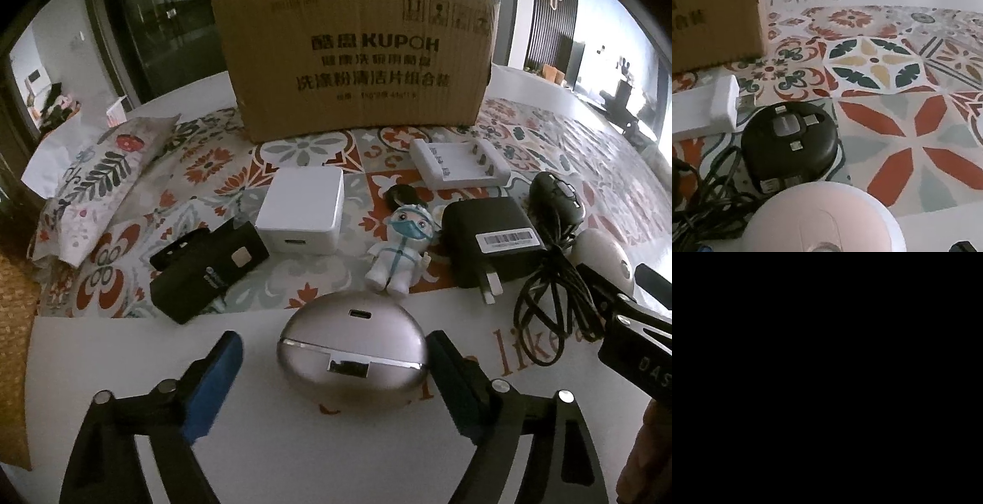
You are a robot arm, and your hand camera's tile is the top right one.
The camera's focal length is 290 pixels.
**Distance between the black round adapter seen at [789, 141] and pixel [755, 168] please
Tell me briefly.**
Roughly 2.2 centimetres.

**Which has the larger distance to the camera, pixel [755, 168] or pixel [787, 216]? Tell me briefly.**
Pixel [755, 168] is further away.

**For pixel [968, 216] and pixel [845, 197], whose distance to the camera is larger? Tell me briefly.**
Pixel [968, 216] is further.

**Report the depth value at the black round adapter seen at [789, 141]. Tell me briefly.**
I'd estimate 14.2 centimetres.

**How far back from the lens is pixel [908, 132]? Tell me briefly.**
18.1 centimetres.

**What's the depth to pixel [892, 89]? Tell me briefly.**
It's roughly 21.4 centimetres from the lens.

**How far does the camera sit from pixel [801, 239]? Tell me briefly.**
It's 9.8 centimetres away.

